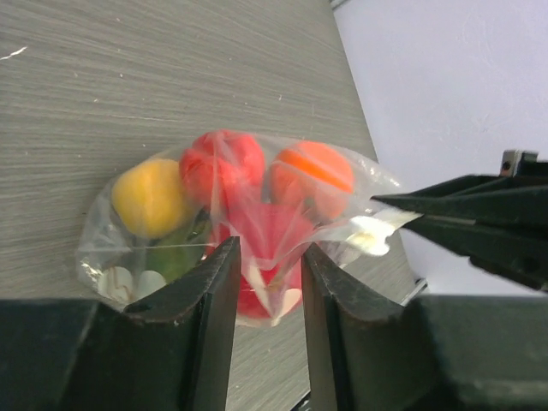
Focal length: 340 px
Q1. Seen from the camera, does reaching the red fruit near [221, 167] from its left put the hand between the orange fruit near [311, 175] and the red fruit near [221, 167]?
A1. no

Q2. Which edge should a side-to-side scan start from, right or left, if the red fruit near [221, 167] is meant to come ahead of the orange fruit near [311, 175]?
A2. left

